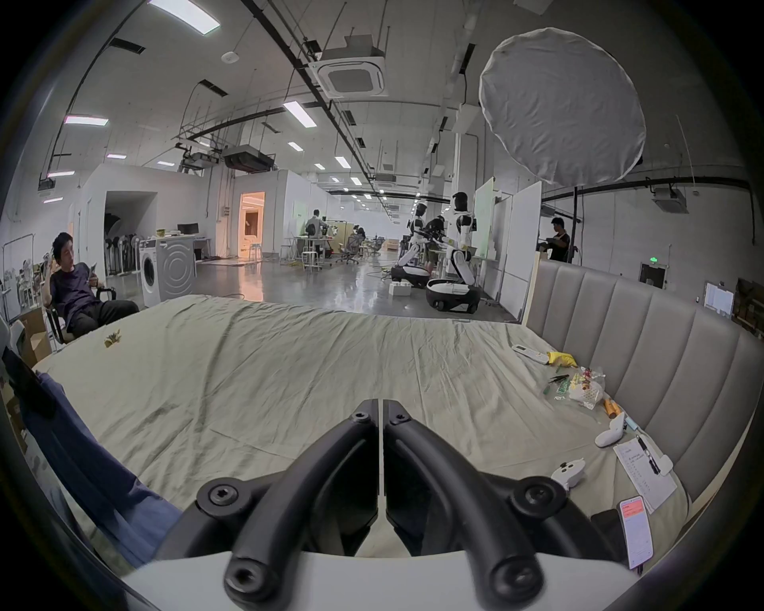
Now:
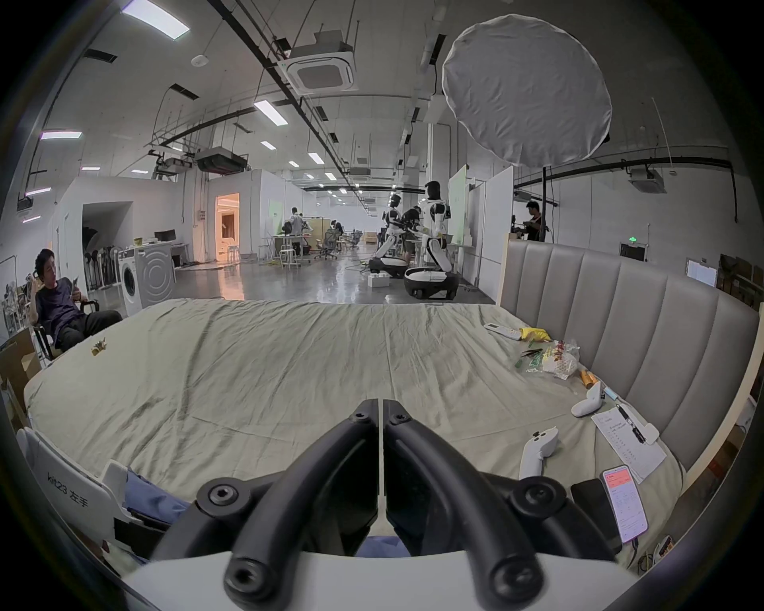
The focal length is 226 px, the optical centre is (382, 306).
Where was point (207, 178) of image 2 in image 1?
[233, 175]
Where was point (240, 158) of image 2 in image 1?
[267, 157]
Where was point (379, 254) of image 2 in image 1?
[402, 262]
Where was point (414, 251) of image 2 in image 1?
[436, 262]
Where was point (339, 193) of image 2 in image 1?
[363, 198]
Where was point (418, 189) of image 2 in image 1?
[442, 199]
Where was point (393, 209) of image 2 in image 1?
[418, 218]
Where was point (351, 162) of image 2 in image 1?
[377, 167]
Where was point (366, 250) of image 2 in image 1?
[387, 257]
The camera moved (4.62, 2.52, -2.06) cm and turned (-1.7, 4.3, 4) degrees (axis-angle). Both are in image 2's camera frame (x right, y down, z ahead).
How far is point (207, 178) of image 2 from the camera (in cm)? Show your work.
Same point in image 1: (233, 175)
Lens distortion: too large to triangulate
Depth ≈ 510.4 cm
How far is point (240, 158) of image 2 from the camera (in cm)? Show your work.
Same point in image 1: (267, 157)
Lens distortion: too large to triangulate
Depth ≈ 510.7 cm
